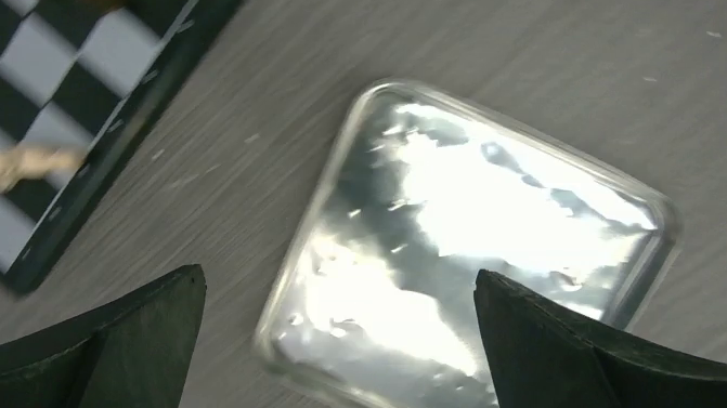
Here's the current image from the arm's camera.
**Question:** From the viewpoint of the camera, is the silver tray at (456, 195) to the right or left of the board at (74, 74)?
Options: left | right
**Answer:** right

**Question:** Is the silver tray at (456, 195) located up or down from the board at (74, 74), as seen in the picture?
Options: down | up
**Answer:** down

